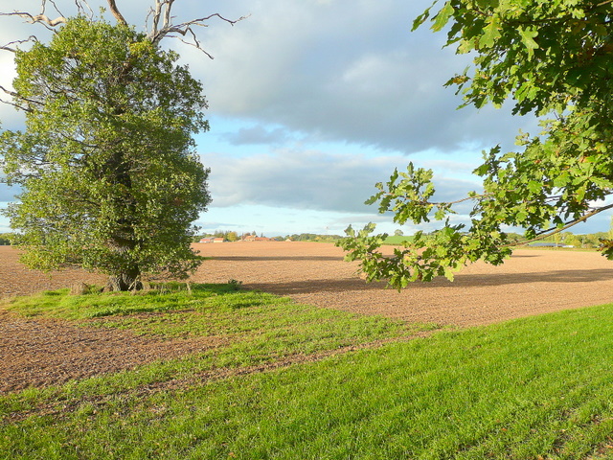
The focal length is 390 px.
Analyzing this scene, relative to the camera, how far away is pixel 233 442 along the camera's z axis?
520cm

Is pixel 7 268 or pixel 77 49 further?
pixel 7 268

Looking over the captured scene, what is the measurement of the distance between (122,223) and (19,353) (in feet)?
24.2

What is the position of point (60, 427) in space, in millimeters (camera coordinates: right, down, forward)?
(-3709, 2986, 5875)

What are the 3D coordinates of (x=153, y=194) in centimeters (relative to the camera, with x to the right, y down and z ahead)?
(-602, -142, 1534)

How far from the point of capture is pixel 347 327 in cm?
1236

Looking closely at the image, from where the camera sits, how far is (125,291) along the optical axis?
57.2 ft

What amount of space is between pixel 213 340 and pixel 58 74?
13092 mm

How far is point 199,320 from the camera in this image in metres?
13.6

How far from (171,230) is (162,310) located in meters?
3.36

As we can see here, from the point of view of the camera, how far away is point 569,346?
912 centimetres

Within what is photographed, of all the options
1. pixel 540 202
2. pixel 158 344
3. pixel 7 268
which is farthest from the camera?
pixel 7 268

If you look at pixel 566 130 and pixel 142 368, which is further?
pixel 142 368

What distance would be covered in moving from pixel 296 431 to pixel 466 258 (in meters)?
3.31

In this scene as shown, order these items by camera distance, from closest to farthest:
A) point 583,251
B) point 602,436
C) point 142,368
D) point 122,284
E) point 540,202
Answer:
point 540,202
point 602,436
point 142,368
point 122,284
point 583,251

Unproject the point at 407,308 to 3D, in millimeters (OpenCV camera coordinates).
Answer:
(4220, 3260, 16250)

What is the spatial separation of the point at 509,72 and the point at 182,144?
15.1 m

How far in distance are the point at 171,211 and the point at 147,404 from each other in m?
10.6

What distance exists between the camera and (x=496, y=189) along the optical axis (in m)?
4.30

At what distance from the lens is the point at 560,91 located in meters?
3.84

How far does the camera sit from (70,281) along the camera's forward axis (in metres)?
26.0

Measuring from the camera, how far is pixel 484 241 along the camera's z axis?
439 centimetres

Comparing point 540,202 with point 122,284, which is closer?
point 540,202
